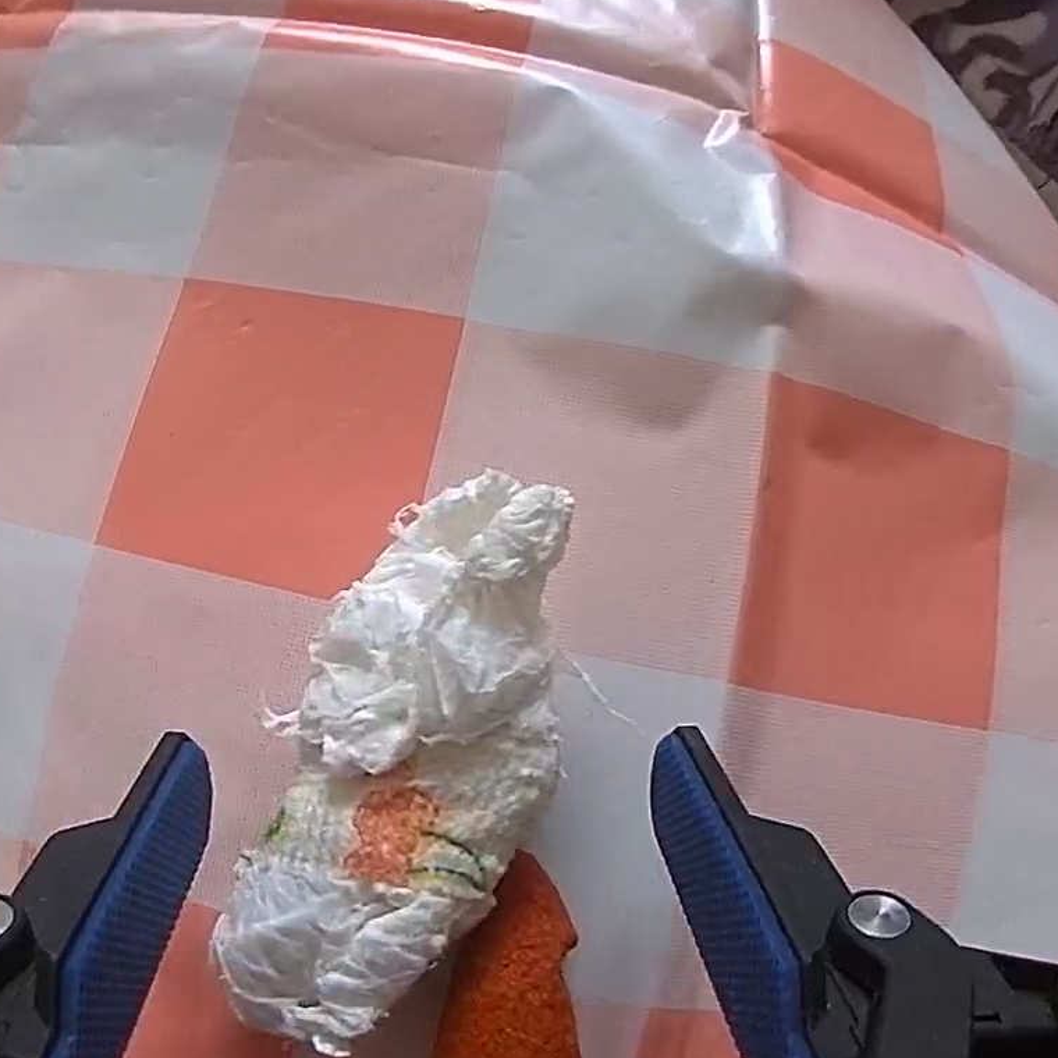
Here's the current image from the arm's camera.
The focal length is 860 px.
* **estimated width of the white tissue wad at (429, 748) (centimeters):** 4
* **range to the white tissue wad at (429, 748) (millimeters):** 112
